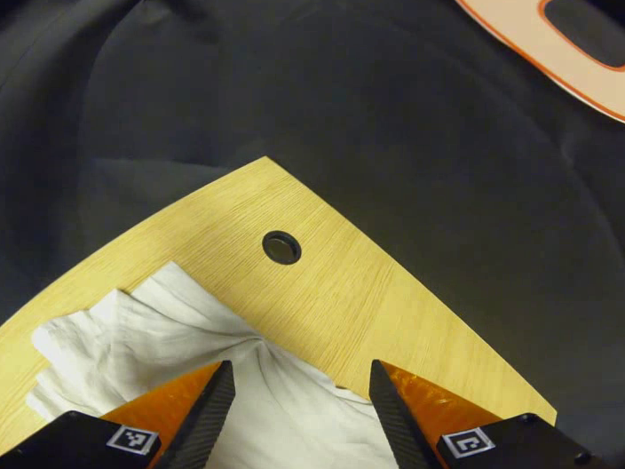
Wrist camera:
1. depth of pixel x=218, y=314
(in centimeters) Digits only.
29.8
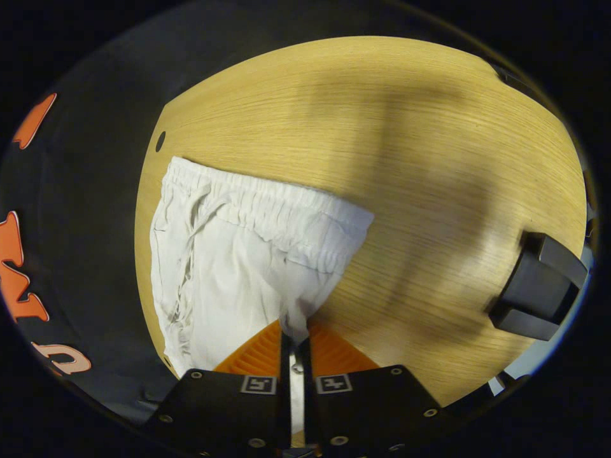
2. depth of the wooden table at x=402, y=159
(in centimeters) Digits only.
10.7
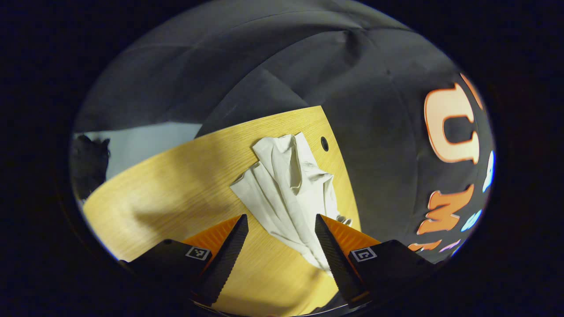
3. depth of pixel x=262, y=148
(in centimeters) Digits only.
21.2
